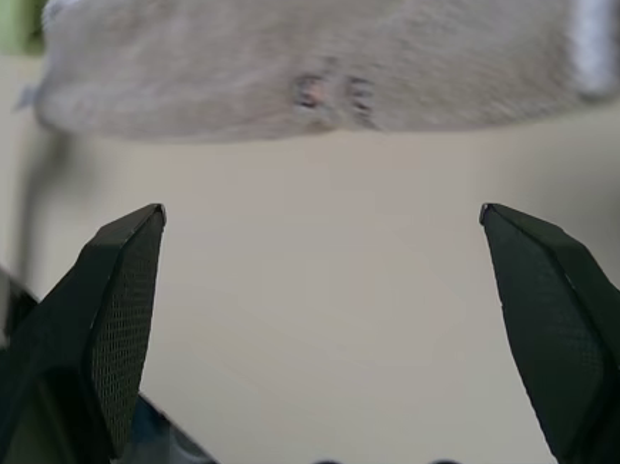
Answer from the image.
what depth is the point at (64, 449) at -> 8.5 centimetres.
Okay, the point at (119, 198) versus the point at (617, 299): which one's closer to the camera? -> The point at (617, 299).
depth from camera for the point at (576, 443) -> 8.8 centimetres.
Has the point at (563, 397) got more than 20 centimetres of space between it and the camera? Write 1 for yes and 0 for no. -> 0
